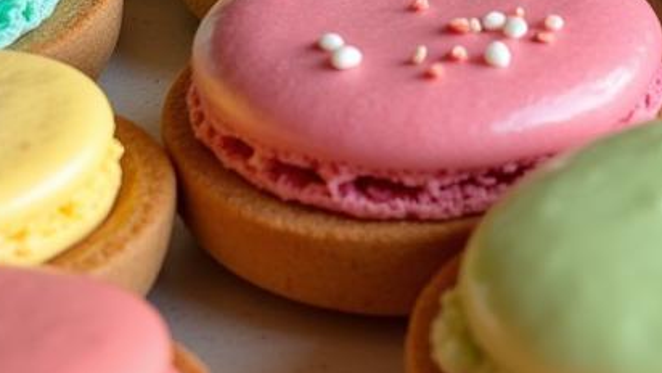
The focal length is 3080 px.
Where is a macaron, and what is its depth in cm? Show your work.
Position in the image: (399, 106)
Opposite edges: (182, 190), (651, 7)
Size in pixels = √((651 - 182)² + (190 - 7)²) = 503 px
True size ≈ 5.5 cm
Depth = focal length × true size / size in pixels = 3080 × 5.5 / 503 = 33.7 cm
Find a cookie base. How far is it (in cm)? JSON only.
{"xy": [320, 233], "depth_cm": 32.9}
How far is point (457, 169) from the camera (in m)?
0.329
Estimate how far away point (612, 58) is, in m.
0.340
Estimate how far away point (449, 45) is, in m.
0.341
